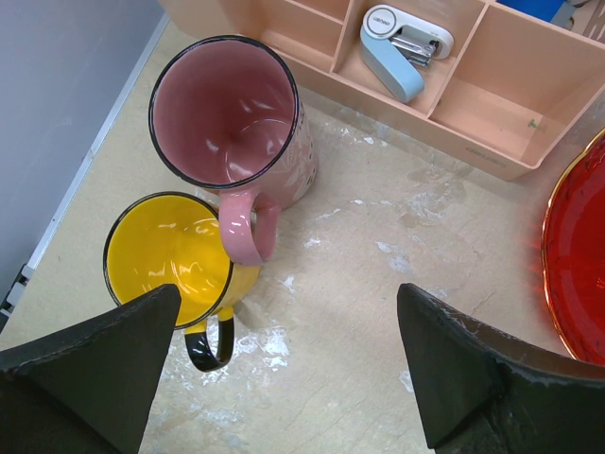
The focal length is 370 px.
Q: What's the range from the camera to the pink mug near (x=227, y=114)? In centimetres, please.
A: Maybe 27.3 centimetres.
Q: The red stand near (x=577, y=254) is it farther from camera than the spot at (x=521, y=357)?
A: yes
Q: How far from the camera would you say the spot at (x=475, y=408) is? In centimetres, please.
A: 8.2 centimetres.
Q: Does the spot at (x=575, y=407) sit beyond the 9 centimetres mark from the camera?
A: no
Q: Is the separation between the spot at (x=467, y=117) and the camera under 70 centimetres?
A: yes
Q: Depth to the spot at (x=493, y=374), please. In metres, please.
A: I'd estimate 0.073 metres.
